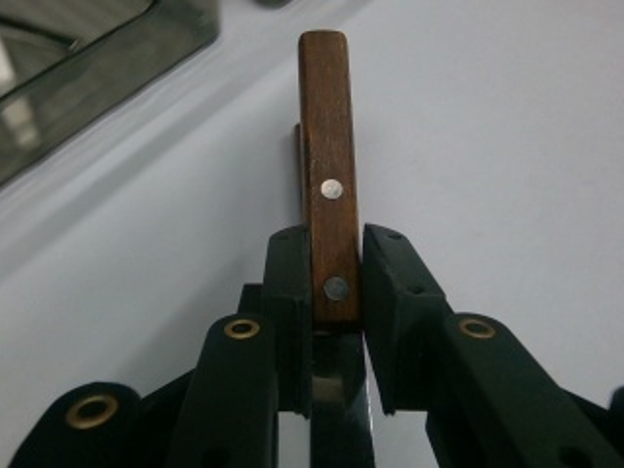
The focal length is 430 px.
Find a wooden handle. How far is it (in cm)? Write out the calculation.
Location: (326, 127)
Opposite edges: (303, 182), (354, 179)
Size in pixels = √((354 − 303)² + (182 − 179)²) = 51 px
Physical size ≈ 1.1 cm
Distance = focal length × physical size / size in pixels = 430 × 1.1 / 51 = 9.3 cm
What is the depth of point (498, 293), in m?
0.15
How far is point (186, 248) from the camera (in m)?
0.15
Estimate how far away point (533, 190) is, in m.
0.17
